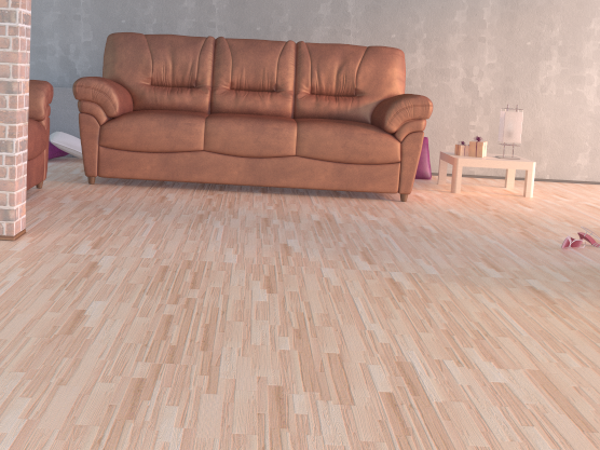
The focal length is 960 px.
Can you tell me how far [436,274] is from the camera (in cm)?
379

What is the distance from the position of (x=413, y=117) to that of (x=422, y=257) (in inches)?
73.0

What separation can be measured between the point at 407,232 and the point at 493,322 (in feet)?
5.49

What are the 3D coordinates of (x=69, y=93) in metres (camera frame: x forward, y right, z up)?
(7.22, -1.77, 1.01)

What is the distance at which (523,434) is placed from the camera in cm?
214

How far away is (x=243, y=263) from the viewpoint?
12.3ft

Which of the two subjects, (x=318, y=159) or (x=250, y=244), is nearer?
(x=250, y=244)

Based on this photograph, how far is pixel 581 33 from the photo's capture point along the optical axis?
24.6ft

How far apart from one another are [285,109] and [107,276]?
10.4ft

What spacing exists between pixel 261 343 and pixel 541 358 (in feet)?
2.56

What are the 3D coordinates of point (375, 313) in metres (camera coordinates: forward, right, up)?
(3.11, 0.24, -0.28)

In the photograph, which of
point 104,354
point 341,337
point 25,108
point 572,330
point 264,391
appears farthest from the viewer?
point 25,108

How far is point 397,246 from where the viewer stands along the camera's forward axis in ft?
14.3

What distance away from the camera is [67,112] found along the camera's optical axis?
23.8ft

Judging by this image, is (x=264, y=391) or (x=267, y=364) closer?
(x=264, y=391)

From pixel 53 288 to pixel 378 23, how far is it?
4.85 meters

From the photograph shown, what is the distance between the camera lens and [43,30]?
24.0 feet

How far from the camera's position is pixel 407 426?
7.01ft

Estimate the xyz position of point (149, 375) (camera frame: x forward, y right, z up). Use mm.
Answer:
(2349, -370, -368)

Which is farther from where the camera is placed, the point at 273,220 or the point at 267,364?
the point at 273,220

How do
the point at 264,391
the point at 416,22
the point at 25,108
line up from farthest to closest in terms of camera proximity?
the point at 416,22, the point at 25,108, the point at 264,391

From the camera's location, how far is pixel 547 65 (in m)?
7.54

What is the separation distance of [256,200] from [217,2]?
94.4 inches
